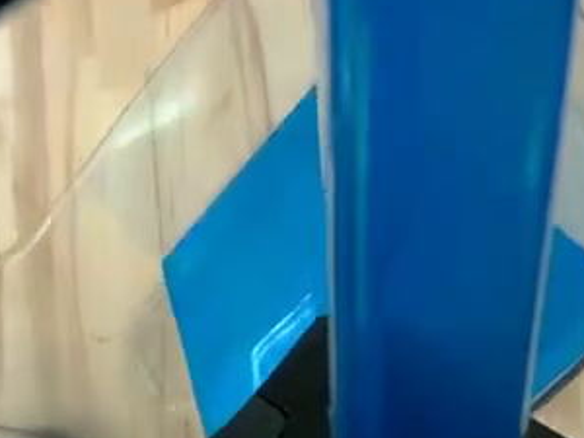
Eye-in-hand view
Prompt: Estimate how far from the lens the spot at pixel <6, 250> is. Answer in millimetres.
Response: 383 millimetres

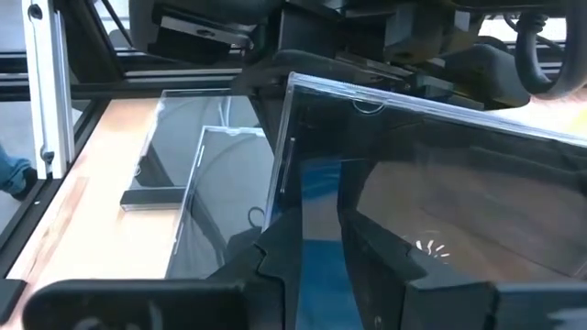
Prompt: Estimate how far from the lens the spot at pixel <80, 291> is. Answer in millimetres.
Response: 34 millimetres

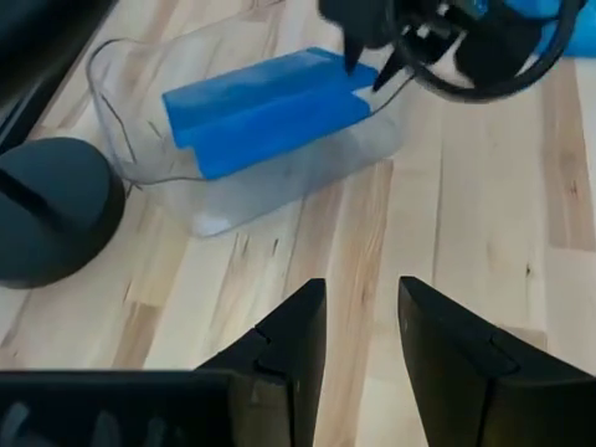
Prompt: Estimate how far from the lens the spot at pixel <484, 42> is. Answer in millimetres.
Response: 233 millimetres

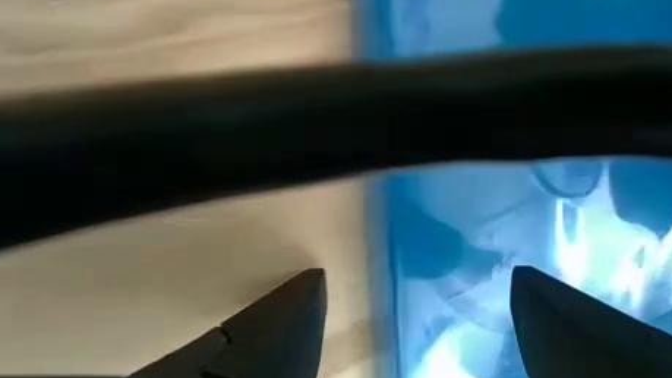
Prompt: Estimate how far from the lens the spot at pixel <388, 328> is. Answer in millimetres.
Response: 120 millimetres

